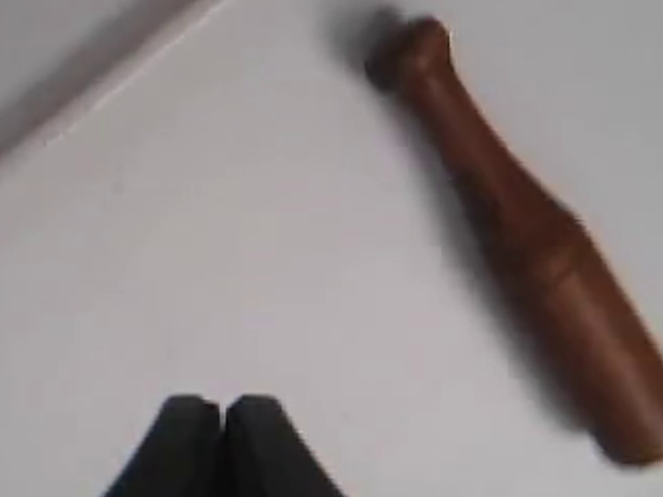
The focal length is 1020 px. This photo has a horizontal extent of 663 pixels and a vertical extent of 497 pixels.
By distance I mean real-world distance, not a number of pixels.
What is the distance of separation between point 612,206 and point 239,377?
5.23 inches

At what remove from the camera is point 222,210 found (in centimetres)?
30.5

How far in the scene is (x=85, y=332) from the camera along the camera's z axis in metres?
0.296

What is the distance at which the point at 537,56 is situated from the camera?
0.330 metres

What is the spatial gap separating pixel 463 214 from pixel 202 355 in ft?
0.306

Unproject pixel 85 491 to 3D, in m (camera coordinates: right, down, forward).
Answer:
(-0.074, 0.073, 0.302)

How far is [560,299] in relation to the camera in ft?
1.014

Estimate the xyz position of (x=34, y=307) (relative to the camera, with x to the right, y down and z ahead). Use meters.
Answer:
(-0.087, 0.017, 0.291)

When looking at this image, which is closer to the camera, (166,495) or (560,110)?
(166,495)

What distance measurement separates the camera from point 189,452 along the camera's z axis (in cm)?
9.9

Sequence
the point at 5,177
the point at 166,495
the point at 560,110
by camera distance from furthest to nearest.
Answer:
the point at 560,110, the point at 5,177, the point at 166,495

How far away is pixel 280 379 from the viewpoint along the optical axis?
31.7 cm

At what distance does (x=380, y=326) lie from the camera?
12.77 inches

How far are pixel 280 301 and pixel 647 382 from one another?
0.111 m

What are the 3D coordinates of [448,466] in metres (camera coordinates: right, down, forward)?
(0.037, 0.070, 0.337)

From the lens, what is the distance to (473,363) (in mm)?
336

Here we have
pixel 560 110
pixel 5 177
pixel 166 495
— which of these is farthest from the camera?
pixel 560 110

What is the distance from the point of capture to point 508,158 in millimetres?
308

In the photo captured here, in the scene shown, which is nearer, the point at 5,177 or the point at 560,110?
the point at 5,177

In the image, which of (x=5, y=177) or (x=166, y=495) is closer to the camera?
(x=166, y=495)

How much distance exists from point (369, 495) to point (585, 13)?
0.166 m

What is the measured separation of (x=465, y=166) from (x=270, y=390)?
90mm
